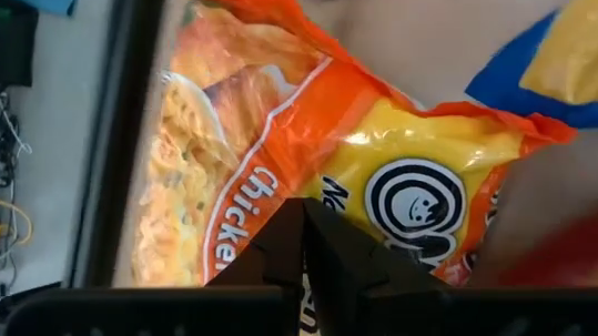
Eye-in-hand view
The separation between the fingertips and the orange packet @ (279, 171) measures 0.017 meters.
